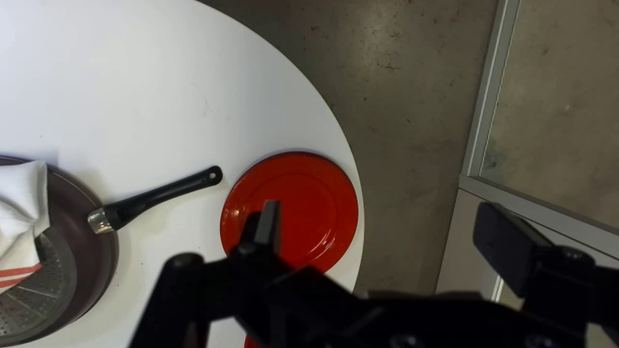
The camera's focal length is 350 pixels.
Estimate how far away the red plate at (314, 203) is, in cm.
57.3
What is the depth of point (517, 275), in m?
0.130
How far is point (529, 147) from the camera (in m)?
1.827
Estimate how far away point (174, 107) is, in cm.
56.0
